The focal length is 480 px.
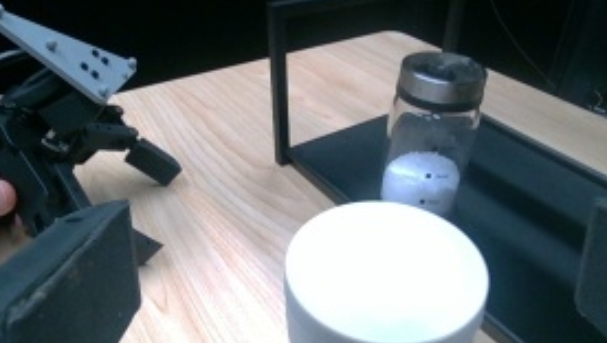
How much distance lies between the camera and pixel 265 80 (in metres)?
0.537

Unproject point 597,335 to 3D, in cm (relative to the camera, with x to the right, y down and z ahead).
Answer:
(15.5, 8.6, 24.6)

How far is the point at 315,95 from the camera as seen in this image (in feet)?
1.649

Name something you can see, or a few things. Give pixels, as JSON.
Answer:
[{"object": "clear glass jar", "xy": [436, 135]}]

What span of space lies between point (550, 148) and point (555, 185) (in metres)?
0.048

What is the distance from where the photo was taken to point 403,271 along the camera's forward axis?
0.366ft

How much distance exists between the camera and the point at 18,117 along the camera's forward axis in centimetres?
26.4

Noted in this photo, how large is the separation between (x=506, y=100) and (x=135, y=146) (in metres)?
0.375

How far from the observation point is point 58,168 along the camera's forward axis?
0.265 m

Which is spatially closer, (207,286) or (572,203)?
(207,286)

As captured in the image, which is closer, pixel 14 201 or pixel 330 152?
pixel 14 201

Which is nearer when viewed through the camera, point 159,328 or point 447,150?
point 159,328

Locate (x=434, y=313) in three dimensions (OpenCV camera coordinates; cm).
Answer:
(2.8, 3.1, 10.2)

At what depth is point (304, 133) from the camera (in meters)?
0.436

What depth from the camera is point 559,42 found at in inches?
66.47

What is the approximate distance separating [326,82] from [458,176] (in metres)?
0.261

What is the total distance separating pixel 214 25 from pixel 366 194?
1.973 feet

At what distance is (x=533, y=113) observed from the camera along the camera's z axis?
47.8 cm
